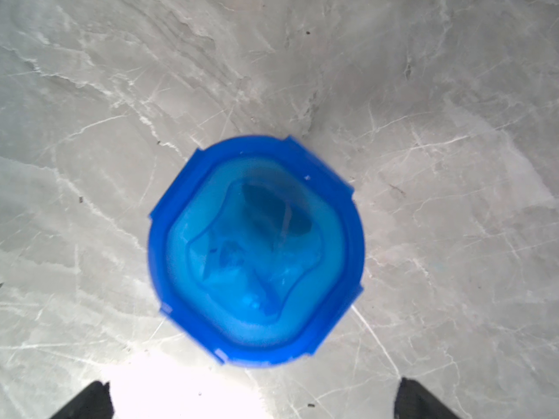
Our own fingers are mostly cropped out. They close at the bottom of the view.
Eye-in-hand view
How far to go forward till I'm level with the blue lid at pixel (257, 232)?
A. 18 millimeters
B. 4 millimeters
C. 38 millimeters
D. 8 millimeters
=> C. 38 millimeters
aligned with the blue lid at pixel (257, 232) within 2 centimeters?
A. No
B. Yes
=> A. No
